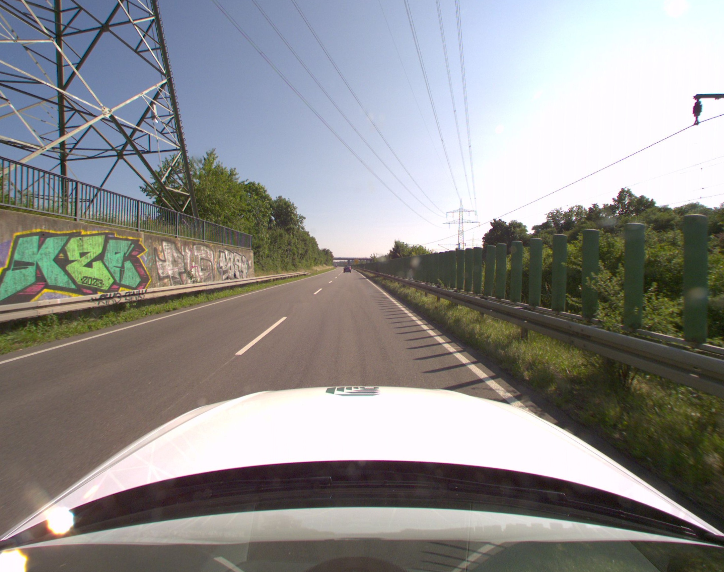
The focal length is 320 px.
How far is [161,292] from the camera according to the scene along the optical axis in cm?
1129

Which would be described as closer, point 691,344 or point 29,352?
point 691,344

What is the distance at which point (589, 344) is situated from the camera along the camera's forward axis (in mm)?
4111

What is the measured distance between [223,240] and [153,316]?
29.9ft

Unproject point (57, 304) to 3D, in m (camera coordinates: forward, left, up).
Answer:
(7.17, 6.99, -0.42)

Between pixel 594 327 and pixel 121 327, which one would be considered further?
pixel 121 327

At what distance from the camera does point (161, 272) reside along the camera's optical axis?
11907mm

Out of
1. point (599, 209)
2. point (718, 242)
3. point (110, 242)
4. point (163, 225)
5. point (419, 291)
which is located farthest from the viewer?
point (599, 209)

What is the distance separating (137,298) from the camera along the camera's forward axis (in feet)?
32.4

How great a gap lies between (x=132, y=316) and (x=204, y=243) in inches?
276

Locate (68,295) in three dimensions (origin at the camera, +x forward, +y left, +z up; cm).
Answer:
(789, 742, -23)

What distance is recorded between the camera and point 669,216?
1606 inches

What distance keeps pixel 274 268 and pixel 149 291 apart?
1246 inches

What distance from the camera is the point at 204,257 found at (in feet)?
51.0

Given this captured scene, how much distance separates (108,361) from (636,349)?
23.7ft

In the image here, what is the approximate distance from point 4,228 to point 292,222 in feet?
162

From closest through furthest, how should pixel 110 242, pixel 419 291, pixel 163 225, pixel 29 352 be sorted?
pixel 29 352 → pixel 110 242 → pixel 163 225 → pixel 419 291

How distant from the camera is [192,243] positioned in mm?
14342

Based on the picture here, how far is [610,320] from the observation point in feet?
13.4

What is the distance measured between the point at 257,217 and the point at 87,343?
34673mm

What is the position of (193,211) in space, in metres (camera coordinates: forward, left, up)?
(18.96, 10.24, 4.47)

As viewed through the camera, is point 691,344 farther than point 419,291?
No

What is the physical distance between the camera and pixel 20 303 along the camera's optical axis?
266 inches
